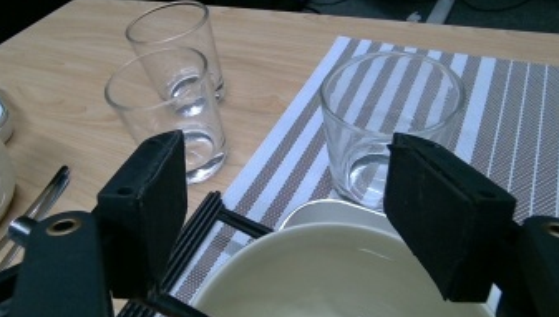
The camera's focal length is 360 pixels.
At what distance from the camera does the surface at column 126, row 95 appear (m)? 0.257 m.
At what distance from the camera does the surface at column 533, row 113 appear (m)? 0.283 m.
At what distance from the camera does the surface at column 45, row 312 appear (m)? 0.046 m.
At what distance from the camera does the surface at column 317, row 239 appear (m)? 0.168 m.
